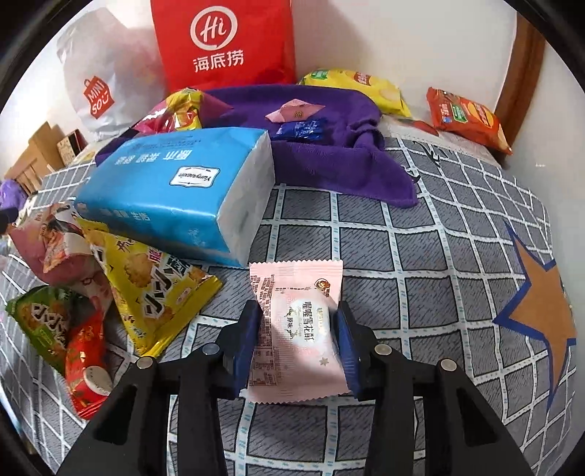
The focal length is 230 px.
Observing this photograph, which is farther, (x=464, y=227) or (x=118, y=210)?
(x=464, y=227)

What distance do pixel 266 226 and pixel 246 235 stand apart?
0.089 feet

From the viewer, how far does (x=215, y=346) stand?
0.253 ft

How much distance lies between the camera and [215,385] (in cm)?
6.4

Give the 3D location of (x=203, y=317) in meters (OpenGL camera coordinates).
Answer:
(-0.056, -0.041, -0.124)

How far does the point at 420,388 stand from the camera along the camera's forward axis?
6.0 centimetres

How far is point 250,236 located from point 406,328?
0.372ft

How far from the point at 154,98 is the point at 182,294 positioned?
426mm

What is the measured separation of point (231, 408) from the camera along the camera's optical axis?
0.091m

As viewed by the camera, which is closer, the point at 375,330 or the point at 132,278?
the point at 132,278

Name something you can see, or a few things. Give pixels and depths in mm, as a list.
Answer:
- pale pink snack packet (298,326): 103 mm
- grey checked bedspread (402,256): 144 mm
- blue tissue pack (183,187): 105 mm

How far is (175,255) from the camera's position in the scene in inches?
5.51

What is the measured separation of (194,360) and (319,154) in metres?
0.151

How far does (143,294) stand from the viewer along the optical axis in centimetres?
9.6

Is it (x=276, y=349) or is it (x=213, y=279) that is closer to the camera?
(x=276, y=349)

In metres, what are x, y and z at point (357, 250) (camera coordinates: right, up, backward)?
(0.040, -0.001, -0.148)

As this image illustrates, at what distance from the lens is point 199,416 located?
4.5 centimetres

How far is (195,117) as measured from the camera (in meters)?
0.206
